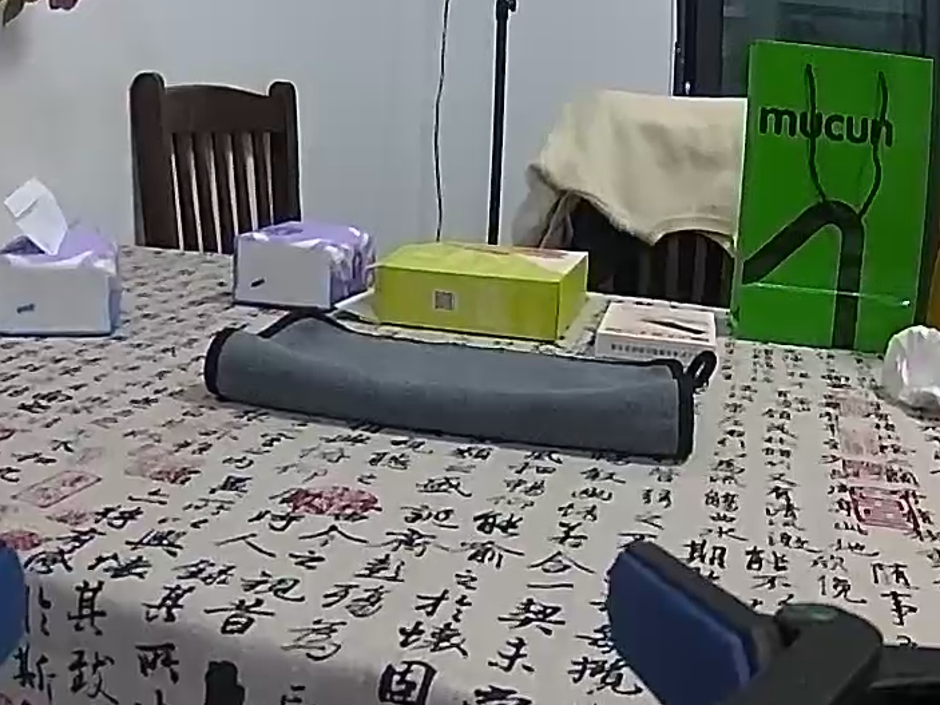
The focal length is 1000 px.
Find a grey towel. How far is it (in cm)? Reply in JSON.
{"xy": [305, 365], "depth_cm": 58.5}
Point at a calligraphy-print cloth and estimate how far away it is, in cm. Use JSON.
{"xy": [276, 618], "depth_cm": 34.4}
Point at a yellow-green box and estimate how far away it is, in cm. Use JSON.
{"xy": [453, 286], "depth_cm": 82.0}
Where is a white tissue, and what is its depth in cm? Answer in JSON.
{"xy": [929, 371], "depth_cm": 60.6}
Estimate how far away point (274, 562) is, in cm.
39.0
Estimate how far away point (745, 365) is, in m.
0.73
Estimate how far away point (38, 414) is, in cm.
57.0
